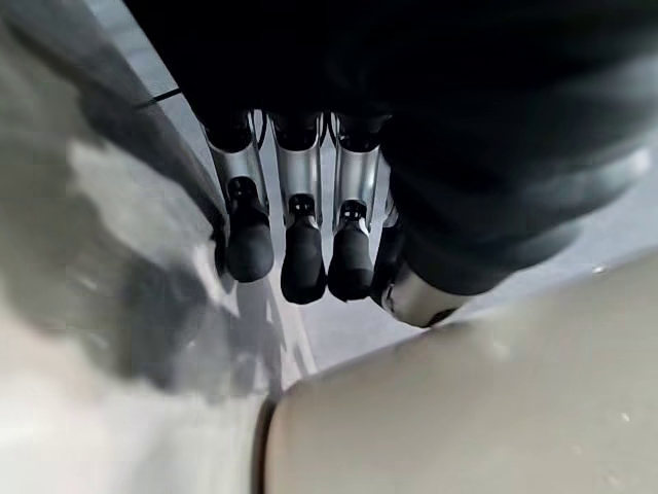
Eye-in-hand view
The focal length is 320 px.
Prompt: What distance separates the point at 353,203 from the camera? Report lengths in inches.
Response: 5 in.

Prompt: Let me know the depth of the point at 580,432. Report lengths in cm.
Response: 11 cm.

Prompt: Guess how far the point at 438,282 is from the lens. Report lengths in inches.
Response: 3 in.

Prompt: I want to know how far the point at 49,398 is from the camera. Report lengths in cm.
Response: 5 cm.

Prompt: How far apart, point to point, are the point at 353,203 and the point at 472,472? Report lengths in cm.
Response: 11 cm.

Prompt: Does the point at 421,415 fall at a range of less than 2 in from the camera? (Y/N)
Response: N.

